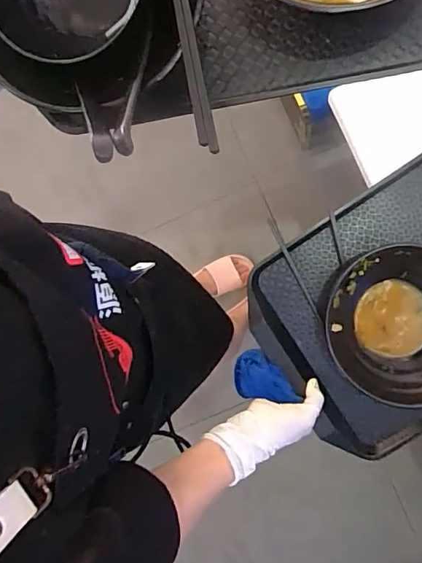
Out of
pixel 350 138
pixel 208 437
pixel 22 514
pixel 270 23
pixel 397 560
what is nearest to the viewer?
pixel 22 514

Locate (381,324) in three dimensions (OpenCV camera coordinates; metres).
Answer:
(0.225, 0.053, 0.573)

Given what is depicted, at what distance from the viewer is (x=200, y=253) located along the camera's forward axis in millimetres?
1336

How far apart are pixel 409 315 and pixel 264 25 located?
39.9 centimetres

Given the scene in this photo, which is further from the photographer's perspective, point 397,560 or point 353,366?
point 397,560

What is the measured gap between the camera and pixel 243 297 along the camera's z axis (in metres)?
1.384

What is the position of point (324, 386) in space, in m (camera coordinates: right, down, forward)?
(0.158, 0.139, 0.615)

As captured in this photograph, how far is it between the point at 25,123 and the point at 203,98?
1.223 meters

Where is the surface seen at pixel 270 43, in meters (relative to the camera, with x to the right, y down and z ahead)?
(0.054, -0.216, 0.375)

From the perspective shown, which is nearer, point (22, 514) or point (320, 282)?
point (22, 514)

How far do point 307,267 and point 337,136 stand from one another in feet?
2.362

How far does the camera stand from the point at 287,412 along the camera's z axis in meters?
0.579

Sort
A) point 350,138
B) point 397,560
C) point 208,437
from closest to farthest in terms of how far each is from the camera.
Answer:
point 208,437, point 350,138, point 397,560

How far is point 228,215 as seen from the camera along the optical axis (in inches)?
52.80

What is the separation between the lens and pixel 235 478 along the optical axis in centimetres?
53.8

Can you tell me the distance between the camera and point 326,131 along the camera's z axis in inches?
46.03

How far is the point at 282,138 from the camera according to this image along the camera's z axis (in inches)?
51.26

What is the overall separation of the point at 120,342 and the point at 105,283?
2.28 inches

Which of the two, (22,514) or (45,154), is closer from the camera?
(22,514)

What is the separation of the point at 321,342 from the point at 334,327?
64 millimetres

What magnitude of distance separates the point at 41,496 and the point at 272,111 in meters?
1.222

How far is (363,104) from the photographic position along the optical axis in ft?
1.988

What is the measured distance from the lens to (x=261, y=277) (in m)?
0.621
